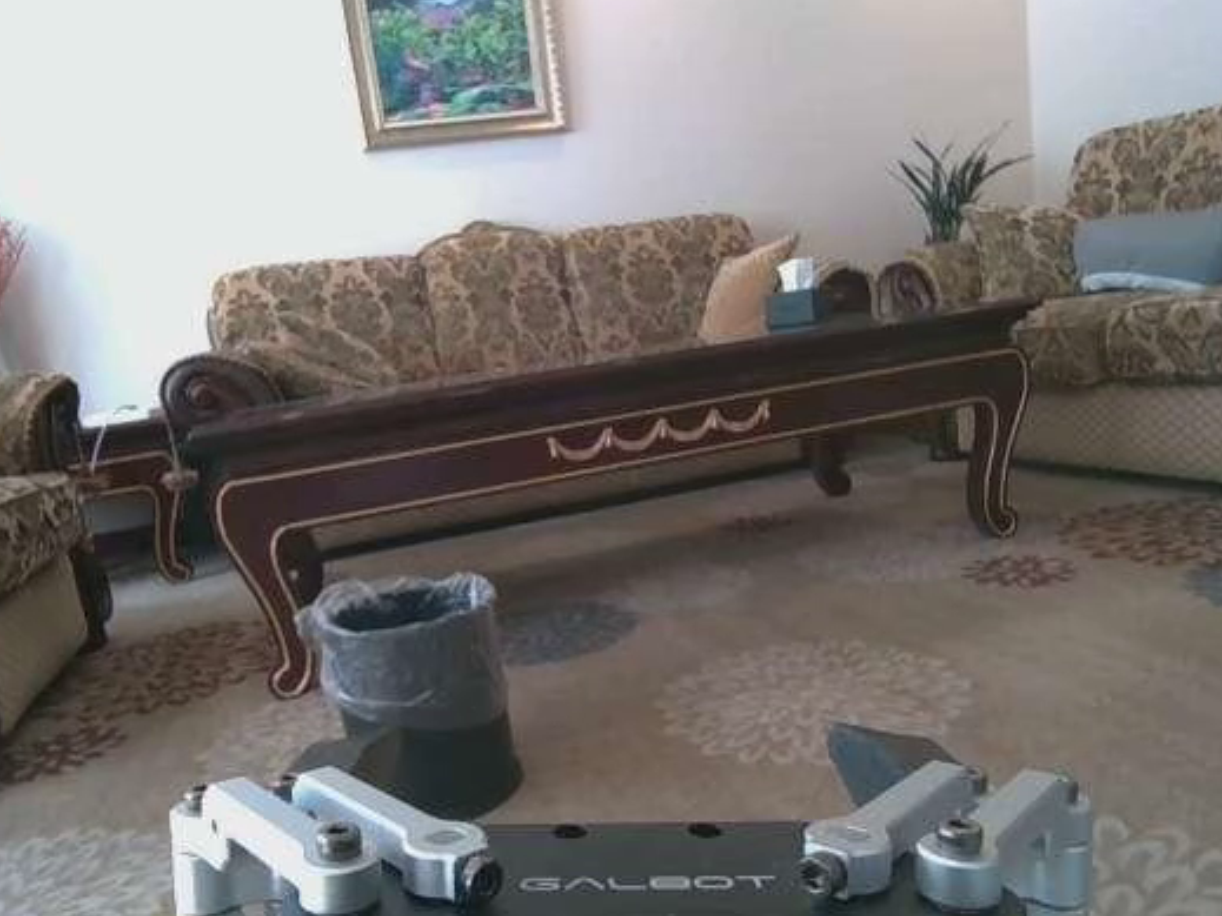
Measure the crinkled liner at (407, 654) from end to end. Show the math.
True size ≈ 21.4 cm
Edges: (320, 662), (498, 647)
Apparent size = √((498 - 320)² + (662 - 647)²) = 179 px
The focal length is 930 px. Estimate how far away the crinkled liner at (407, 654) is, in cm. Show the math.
Distance = focal length × true size / apparent size = 930 × 21.4 / 179 = 111.2 cm
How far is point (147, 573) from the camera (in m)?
2.893
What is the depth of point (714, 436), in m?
1.729
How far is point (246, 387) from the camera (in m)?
2.564
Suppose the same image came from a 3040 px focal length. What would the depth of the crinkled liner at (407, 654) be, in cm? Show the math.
Distance = focal length × true size / apparent size = 3040 × 21.4 / 179 = 363.4 cm
